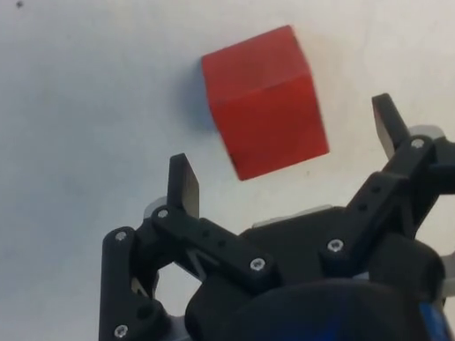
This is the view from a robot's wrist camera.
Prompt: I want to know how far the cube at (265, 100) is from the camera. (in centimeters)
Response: About 25 cm

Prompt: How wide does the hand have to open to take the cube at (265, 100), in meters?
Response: About 0.05 m

